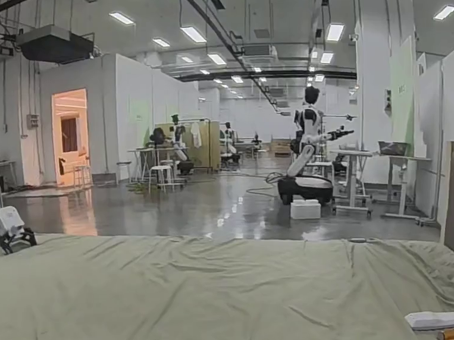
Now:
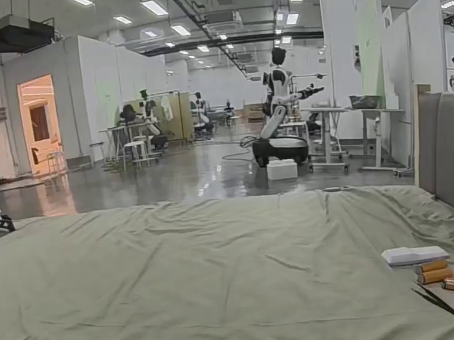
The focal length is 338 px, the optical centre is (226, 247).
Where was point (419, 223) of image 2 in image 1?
[443, 285]
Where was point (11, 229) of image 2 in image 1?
[32, 243]
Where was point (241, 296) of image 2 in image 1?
out of view
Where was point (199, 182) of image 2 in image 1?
[221, 212]
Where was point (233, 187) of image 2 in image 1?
[254, 222]
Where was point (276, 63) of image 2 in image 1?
[309, 102]
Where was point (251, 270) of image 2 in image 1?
[275, 322]
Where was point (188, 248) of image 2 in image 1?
[211, 289]
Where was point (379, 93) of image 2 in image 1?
[408, 140]
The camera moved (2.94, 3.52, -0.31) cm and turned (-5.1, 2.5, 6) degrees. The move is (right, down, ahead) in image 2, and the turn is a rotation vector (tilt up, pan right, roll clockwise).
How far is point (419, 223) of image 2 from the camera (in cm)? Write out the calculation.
Same point in image 1: (443, 285)
Lens distortion: too large to triangulate
Depth by eye ≈ 80.2 cm
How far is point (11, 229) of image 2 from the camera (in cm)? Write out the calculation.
Same point in image 1: (32, 243)
Lens distortion: too large to triangulate
Depth by eye ≈ 123.2 cm
